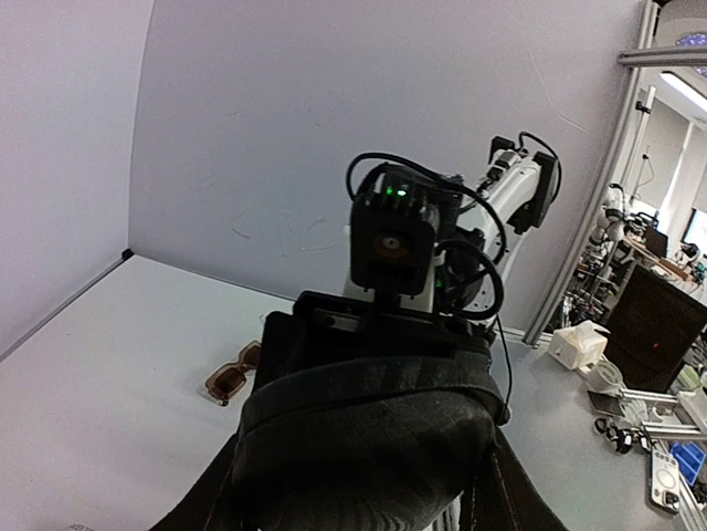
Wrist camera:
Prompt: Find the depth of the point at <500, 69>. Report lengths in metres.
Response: 0.644 metres.

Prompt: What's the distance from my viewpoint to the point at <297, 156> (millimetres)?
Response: 756 millimetres.

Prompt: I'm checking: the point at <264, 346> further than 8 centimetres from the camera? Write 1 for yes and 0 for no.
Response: 1

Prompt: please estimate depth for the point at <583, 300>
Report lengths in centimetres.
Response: 285.9 centimetres.

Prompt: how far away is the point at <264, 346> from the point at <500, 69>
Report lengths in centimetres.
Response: 71.9 centimetres.

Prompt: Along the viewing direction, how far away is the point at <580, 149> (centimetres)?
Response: 68.8 centimetres.

